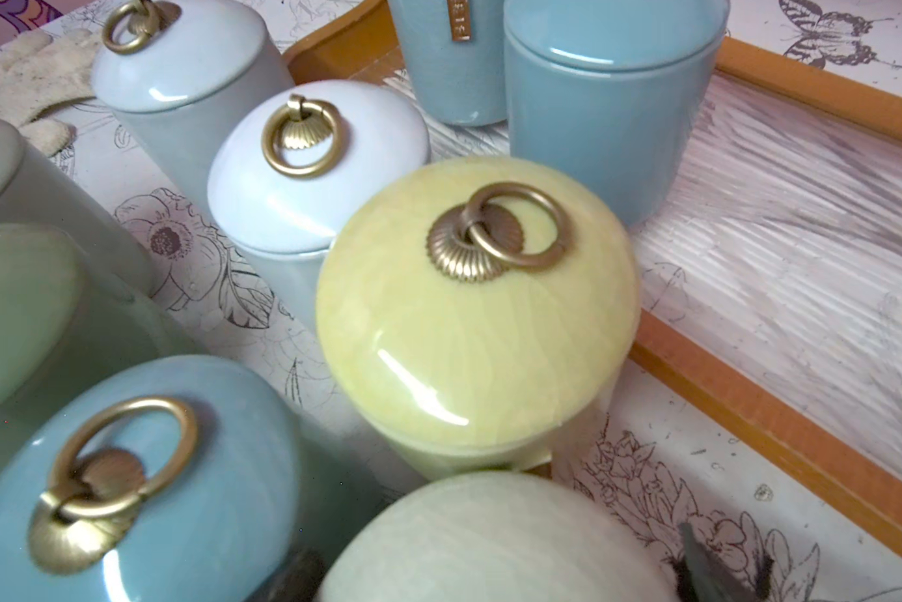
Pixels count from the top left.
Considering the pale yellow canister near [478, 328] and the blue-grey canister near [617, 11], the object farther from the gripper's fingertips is the blue-grey canister.
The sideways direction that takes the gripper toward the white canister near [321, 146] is left.
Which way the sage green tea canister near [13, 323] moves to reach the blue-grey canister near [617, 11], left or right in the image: right.
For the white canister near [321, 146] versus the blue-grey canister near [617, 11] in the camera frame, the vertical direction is down.
